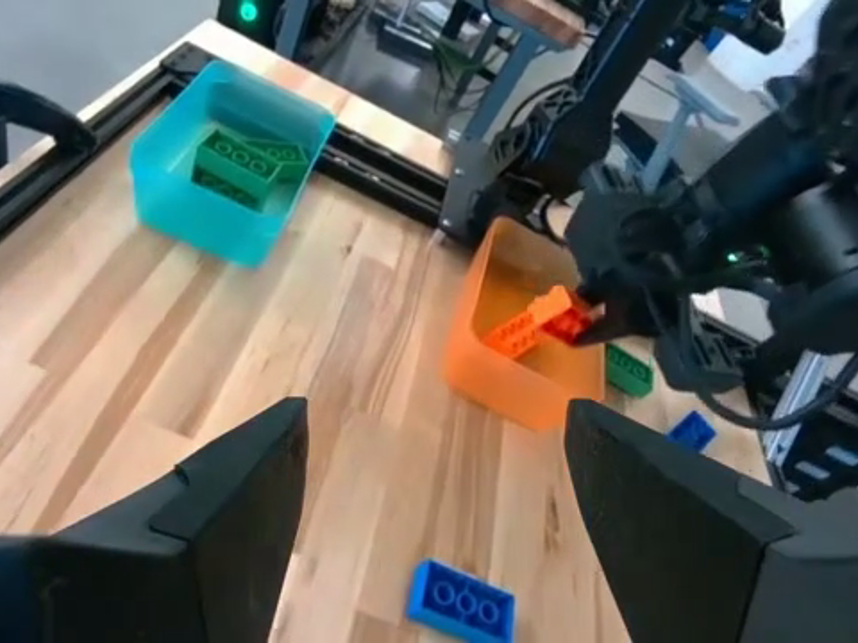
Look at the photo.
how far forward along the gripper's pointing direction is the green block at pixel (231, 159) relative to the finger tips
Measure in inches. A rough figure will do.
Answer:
16 in
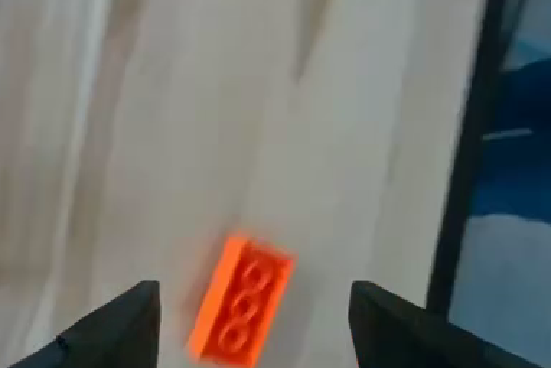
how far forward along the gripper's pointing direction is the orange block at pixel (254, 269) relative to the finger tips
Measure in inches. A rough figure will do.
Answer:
5 in
